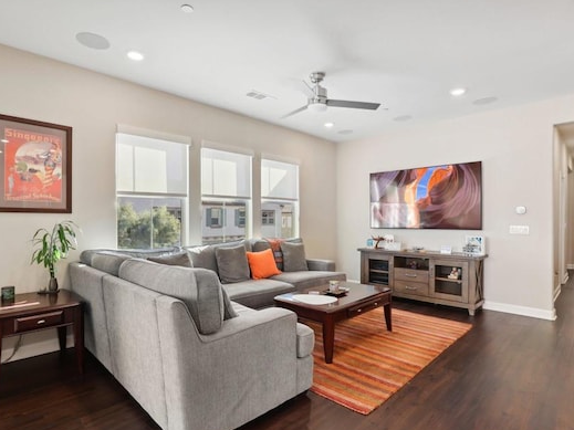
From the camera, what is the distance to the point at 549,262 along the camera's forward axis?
4574mm

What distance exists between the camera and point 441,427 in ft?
7.01

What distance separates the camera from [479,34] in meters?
2.95

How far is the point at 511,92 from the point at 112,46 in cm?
464

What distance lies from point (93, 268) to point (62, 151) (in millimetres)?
1295

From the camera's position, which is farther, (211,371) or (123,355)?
(123,355)

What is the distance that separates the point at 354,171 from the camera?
6710 mm

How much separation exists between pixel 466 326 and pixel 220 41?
4283mm

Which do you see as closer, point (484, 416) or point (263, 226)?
point (484, 416)

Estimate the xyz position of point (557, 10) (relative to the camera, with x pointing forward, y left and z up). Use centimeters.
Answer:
(263, -206, 156)

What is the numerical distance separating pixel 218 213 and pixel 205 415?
3291mm

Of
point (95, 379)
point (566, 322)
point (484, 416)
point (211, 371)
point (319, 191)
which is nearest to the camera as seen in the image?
point (211, 371)

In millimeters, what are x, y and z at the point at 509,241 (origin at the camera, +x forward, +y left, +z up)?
(4909, -3202, -386)

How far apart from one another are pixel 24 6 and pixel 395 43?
10.0 feet

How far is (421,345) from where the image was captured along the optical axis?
3.51 metres

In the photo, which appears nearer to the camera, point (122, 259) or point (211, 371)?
point (211, 371)

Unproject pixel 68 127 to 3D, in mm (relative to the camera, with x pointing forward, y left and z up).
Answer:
(3368, 2295, 914)

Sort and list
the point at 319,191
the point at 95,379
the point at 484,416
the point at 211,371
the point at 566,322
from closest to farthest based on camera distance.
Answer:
the point at 211,371 → the point at 484,416 → the point at 95,379 → the point at 566,322 → the point at 319,191

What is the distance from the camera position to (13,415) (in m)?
2.16

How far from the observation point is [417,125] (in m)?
5.79

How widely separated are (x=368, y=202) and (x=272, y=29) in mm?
4221

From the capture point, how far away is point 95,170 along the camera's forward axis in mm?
3589

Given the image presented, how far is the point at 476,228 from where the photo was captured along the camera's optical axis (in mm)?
5155
